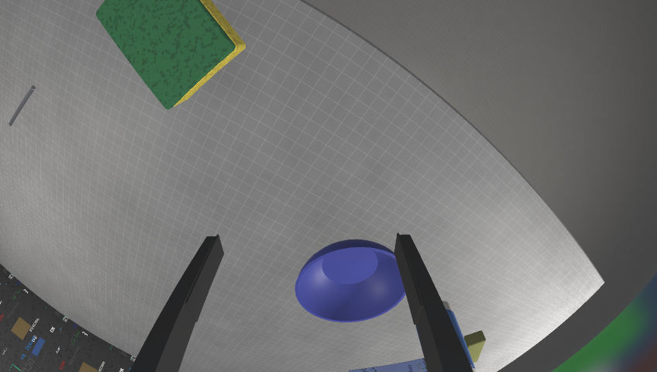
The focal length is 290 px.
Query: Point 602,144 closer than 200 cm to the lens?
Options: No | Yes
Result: Yes
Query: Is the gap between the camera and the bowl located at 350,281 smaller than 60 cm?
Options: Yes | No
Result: Yes
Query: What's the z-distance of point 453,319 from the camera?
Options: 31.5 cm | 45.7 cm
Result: 31.5 cm
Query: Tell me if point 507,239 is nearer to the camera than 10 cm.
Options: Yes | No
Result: No
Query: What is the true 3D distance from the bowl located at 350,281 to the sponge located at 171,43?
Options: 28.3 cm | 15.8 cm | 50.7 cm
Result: 28.3 cm
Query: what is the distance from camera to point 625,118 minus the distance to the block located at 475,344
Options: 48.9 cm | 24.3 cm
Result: 48.9 cm
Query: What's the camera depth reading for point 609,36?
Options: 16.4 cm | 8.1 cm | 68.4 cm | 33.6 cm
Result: 68.4 cm
